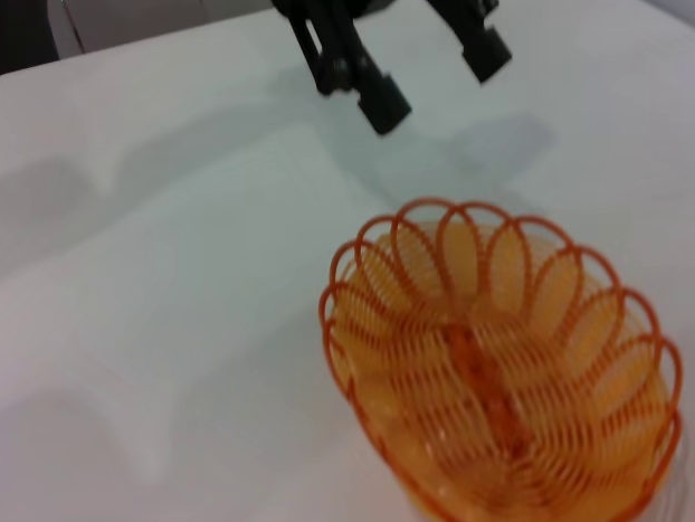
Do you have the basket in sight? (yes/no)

yes

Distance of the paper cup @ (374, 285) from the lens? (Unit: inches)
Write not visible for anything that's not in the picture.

not visible

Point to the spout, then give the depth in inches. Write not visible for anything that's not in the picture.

not visible

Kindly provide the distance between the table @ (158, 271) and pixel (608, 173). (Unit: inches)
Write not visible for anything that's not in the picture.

The distance is about 12.2 in.

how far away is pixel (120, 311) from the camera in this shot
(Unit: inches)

Somewhere near 16.1 in.

